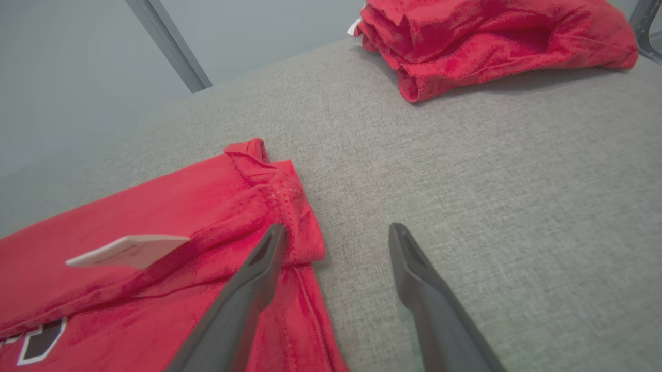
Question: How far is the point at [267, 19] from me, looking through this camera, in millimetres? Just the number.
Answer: 488

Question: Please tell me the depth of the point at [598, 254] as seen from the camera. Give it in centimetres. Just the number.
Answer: 9.6

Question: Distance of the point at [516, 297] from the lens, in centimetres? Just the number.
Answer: 9.4

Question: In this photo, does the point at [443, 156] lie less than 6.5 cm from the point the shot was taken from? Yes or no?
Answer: no

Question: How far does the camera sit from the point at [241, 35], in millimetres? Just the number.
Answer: 503

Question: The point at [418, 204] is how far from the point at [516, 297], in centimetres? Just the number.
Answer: 5.3

